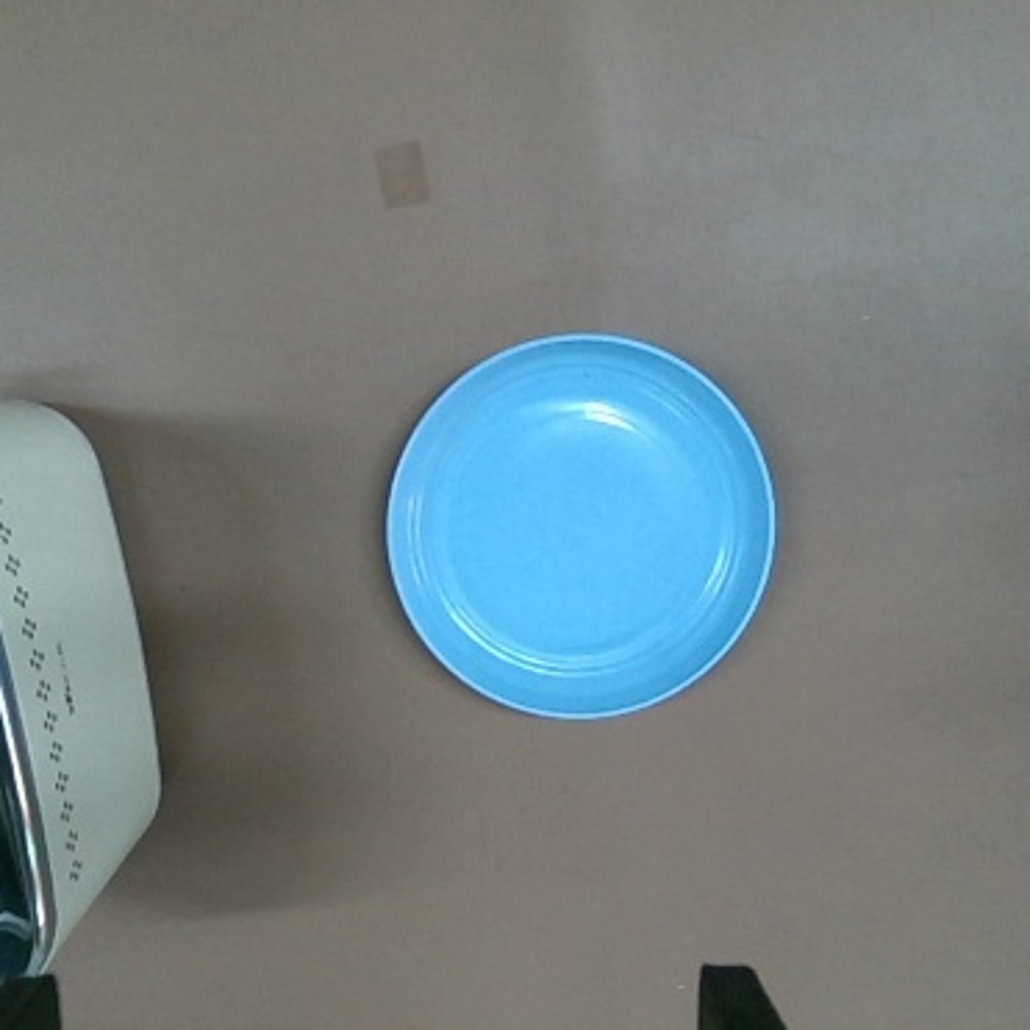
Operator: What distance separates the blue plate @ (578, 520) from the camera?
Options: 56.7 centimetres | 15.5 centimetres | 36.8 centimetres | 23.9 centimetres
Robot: 56.7 centimetres
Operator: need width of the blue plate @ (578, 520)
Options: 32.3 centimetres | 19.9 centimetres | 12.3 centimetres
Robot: 19.9 centimetres
